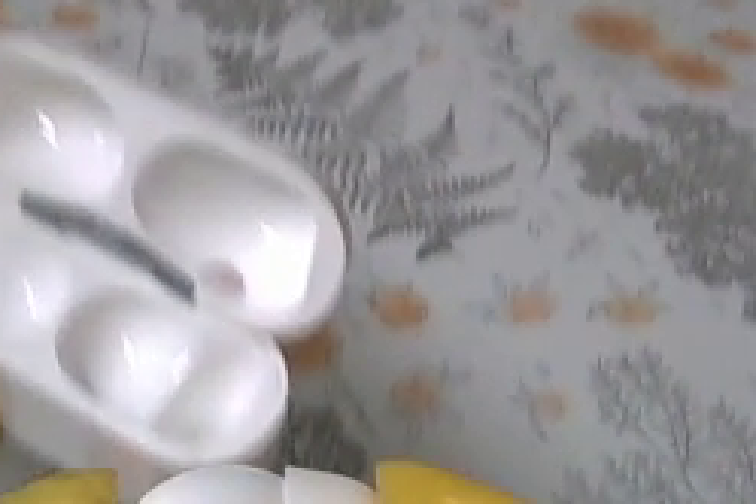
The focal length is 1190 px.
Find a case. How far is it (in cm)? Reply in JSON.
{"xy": [116, 259], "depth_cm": 15.1}
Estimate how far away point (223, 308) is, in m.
0.146
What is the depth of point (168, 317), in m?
0.148
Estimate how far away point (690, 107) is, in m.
0.504
